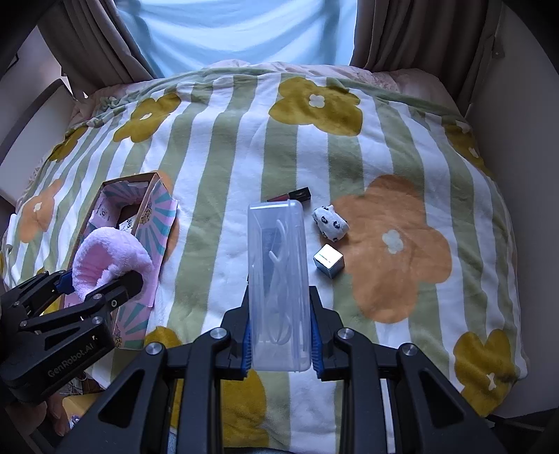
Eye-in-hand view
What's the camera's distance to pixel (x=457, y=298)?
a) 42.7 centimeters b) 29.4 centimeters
b)
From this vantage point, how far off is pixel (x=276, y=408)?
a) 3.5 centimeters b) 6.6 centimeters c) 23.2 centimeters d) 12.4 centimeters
c)
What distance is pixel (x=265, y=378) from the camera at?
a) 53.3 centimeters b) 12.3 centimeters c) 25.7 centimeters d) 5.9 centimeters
c)
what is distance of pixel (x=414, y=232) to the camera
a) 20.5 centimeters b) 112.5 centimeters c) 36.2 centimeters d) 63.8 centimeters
c)
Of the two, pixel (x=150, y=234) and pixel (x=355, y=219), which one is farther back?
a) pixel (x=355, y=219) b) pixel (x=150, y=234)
a)
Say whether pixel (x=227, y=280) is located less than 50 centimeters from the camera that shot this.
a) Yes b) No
a)
